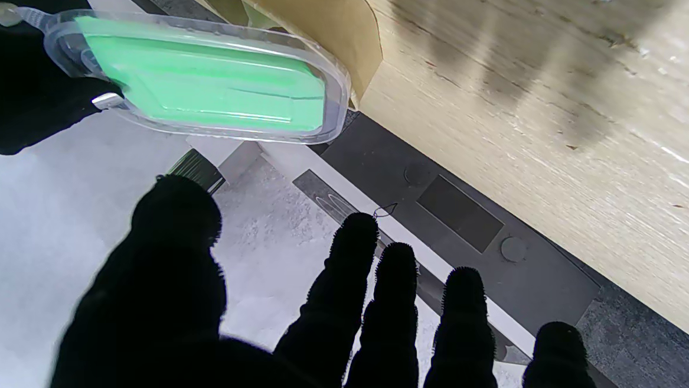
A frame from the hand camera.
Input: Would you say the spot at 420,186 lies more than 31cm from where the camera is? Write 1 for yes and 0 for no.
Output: 1
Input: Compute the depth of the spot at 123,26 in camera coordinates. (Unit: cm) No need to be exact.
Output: about 17cm
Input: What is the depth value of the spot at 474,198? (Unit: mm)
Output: about 483mm
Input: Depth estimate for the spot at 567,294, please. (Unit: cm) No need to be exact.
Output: about 44cm
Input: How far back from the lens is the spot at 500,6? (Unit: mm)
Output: about 119mm
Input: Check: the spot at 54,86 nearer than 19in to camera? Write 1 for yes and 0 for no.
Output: 1
